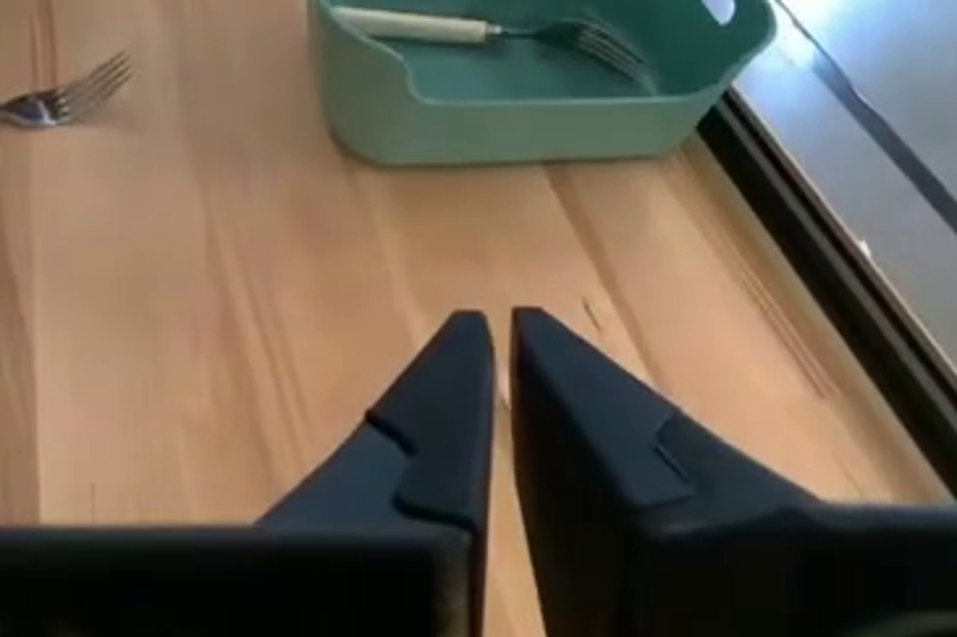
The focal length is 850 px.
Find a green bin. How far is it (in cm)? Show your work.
Position in the image: (512, 103)
Endpoints: (310, 11), (769, 11)
Apparent size = 769 - 310 = 459 px
Real size ≈ 20.5 cm
Depth = focal length * real size / apparent size = 850 * 20.5 / 459 = 38.0 cm
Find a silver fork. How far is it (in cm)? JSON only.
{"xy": [45, 108], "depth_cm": 37.5}
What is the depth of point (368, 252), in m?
0.353
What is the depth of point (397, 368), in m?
0.319
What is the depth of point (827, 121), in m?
1.957
